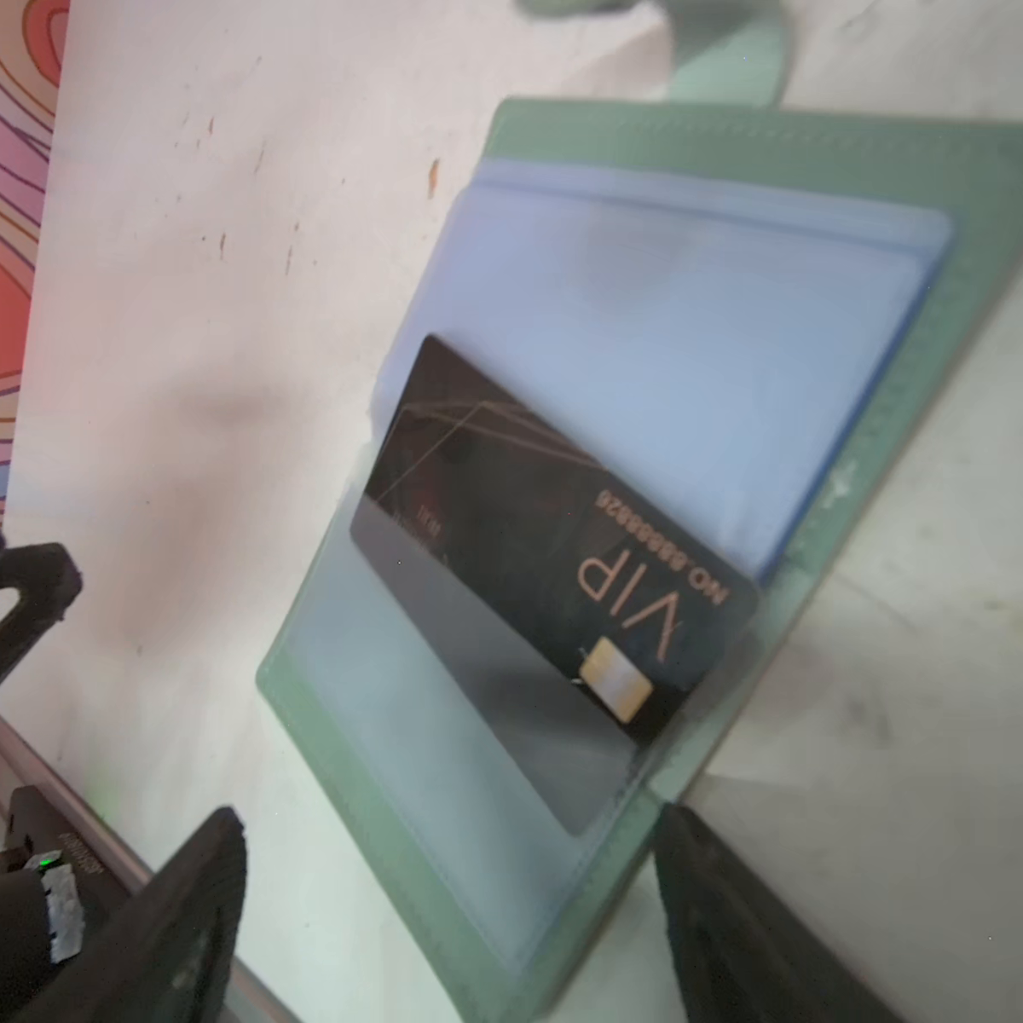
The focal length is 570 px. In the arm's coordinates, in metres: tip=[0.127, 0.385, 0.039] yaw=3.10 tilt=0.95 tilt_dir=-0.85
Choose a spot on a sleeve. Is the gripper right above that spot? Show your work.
Sleeve: at (413, 752)
Spot straight below the gripper: (512, 806)
Offset right in the picture ≈ -0.027 m
Offset up in the picture ≈ 0.005 m
Picture right, in the arm's axes = (cos(yaw), sin(yaw)) = (cos(3.10), sin(3.10)) = (-0.999, 0.042)
Picture up, in the arm's axes = (-sin(yaw), cos(yaw)) = (-0.042, -0.999)
Move = offset right × picture right + offset up × picture up = -0.027 × (-0.999, 0.042) + 0.005 × (-0.042, -0.999) = (0.027, -0.006) m
New position = tip + move = (0.127, 0.385) + (0.027, -0.006) = (0.154, 0.379) m
Distance to move = √(0.027² + (-0.006)²) = 0.028 m
Lined up (within 0.02 m)? 0.028 ≥ 0.02, so no
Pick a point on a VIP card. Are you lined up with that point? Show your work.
VIP card: at (545, 547)
Spot straight below the gripper: (512, 806)
Offset right in the picture ≈ 0.010 m
Offset up in the picture ≈ 0.044 m
Picture right, in the arm's axes = (cos(yaw), sin(yaw)) = (cos(3.10), sin(3.10)) = (-0.999, 0.042)
Picture up, in the arm's axes = (-sin(yaw), cos(yaw)) = (-0.042, -0.999)
Move = offset right × picture right + offset up × picture up = 0.010 × (-0.999, 0.042) + 0.044 × (-0.042, -0.999) = (-0.012, -0.044) m
New position = tip + move = (0.127, 0.385) + (-0.012, -0.044) = (0.115, 0.341) m
Distance to move = √((-0.012)² + (-0.044)²) = 0.046 m
Lined up (within 0.02 m)? 0.046 ≥ 0.02, so no
